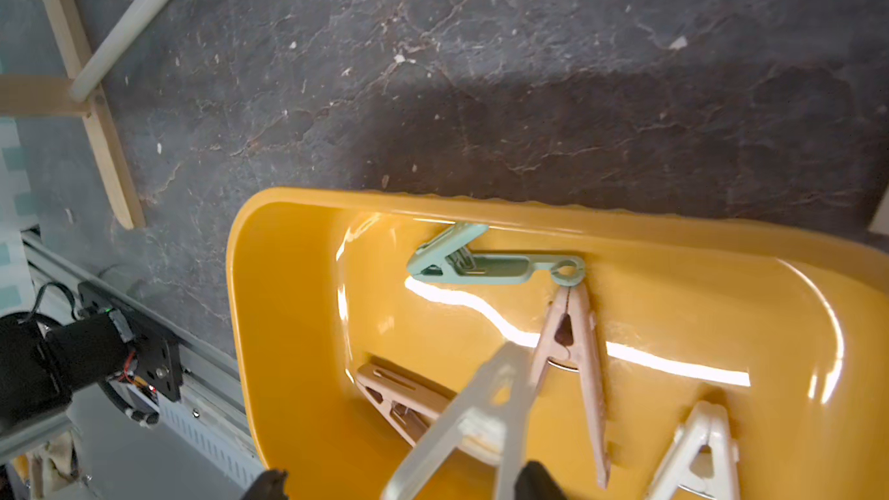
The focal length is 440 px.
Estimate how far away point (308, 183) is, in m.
0.259
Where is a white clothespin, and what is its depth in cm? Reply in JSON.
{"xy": [693, 469], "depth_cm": 16.3}
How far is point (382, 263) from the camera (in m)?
0.235
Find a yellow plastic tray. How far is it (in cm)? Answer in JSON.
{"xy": [863, 372], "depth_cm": 13.3}
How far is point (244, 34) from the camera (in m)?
0.259
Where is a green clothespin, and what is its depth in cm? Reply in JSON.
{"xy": [441, 263], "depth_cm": 19.4}
